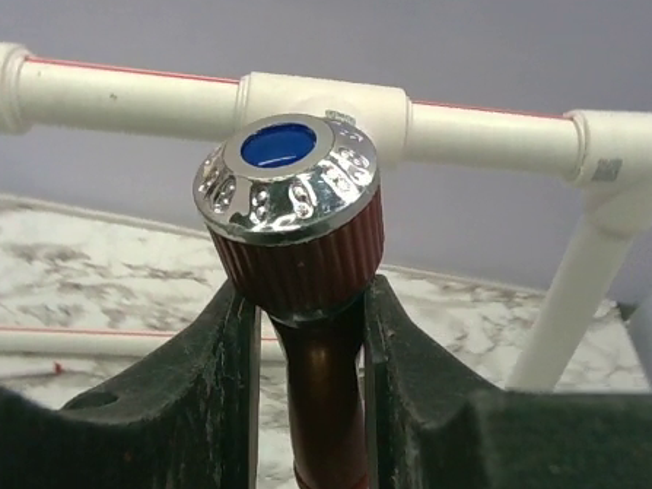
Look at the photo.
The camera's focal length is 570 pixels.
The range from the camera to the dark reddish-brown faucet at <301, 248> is 109 mm.
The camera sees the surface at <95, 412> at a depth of 66 mm.
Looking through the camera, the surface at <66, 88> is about 204 mm away.
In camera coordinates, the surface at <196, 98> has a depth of 208 mm.
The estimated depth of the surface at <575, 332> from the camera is 290 mm.
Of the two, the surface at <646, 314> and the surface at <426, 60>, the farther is the surface at <646, 314>.
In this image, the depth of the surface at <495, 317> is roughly 698 mm.
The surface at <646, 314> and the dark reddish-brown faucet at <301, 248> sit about 748 mm from each other.
